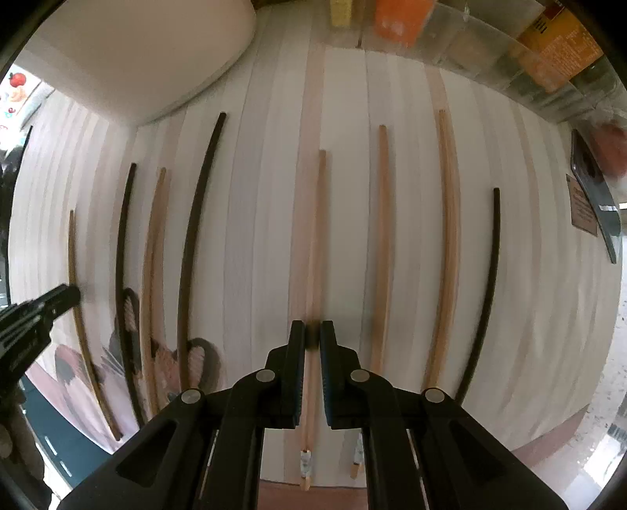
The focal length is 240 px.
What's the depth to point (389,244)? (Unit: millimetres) Approximately 113 mm
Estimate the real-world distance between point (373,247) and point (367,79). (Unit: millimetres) Approximately 105 mm
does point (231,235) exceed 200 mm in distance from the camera No
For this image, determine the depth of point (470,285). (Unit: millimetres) Approximately 110 mm
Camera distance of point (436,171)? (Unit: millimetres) Approximately 110 mm
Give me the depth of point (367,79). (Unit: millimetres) Approximately 113 mm
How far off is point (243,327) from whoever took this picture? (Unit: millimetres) Approximately 120 mm
